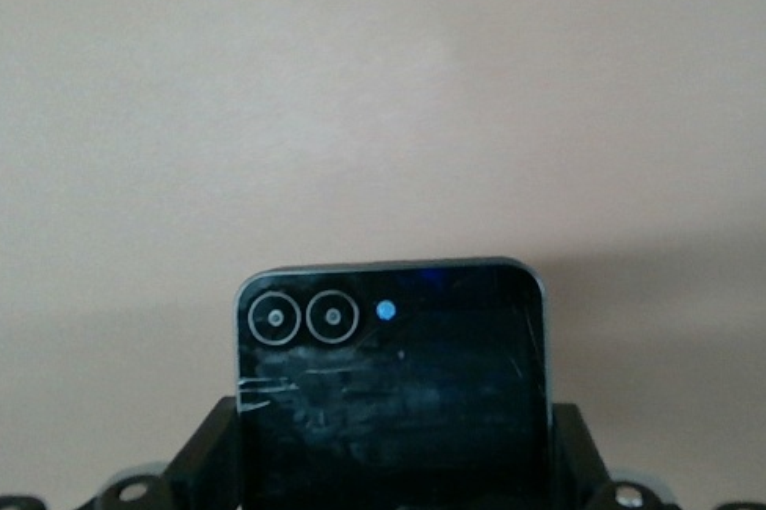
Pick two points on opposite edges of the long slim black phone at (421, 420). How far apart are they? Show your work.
True size ≈ 7.3 cm
Edges: (241, 425), (550, 417)
Size in the image = sqrt((550 - 241)^2 + (425 - 417)^2) = 309 px
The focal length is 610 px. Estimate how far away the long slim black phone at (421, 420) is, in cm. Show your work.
Depth = focal length * true size / size in the image = 610 * 7.3 / 309 = 14.4 cm
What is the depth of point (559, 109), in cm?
32.0
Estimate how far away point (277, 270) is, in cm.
14.8
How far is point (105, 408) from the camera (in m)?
0.33
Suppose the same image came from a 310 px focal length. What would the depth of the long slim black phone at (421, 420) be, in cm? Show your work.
Depth = focal length * true size / size in the image = 310 * 7.3 / 309 = 7.3 cm
